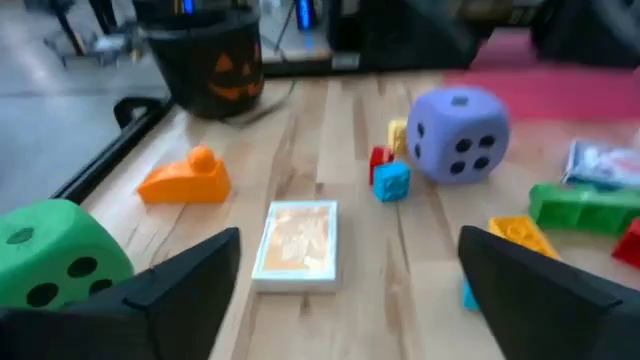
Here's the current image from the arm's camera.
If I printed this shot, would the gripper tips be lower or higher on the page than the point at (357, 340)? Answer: higher
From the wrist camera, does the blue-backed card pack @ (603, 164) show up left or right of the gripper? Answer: right
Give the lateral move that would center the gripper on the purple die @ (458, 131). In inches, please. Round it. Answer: 5 to the right
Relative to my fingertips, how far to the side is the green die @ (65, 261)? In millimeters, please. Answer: 183 to the left
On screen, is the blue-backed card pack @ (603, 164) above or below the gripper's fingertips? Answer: above
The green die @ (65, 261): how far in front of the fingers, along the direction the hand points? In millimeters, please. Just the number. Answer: 87
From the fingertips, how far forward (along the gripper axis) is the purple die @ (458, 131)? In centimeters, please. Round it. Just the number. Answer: 21
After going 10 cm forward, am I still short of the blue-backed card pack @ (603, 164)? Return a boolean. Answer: true
